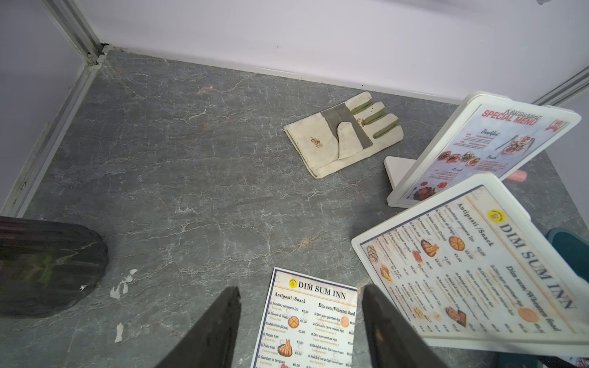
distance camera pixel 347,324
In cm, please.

31.8 cm.

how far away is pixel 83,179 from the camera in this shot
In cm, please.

32.9 cm.

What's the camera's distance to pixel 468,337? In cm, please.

24.2 cm.

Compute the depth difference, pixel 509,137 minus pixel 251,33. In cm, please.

-15.4 cm.

